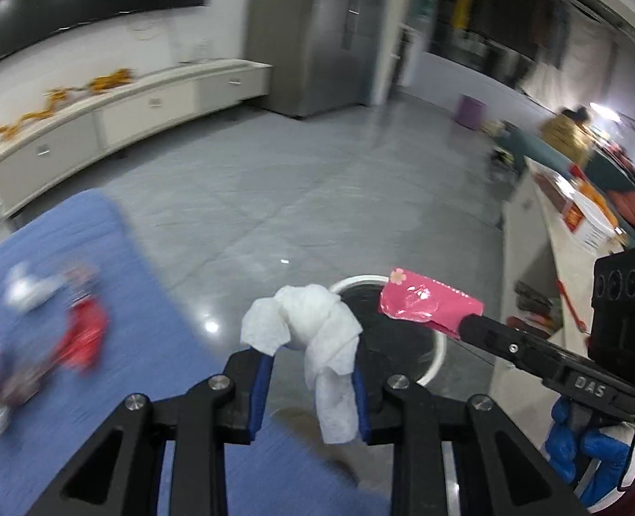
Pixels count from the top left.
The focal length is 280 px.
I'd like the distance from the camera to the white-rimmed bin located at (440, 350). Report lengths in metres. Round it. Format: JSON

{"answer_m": 0.46}

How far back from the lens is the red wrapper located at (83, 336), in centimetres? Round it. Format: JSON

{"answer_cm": 17}

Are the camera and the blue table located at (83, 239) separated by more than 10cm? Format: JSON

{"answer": true}

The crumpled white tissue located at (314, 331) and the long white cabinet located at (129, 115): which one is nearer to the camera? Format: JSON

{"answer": "crumpled white tissue"}

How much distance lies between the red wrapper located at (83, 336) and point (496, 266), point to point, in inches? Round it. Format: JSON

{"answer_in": 53}

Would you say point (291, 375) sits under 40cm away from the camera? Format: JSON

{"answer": false}

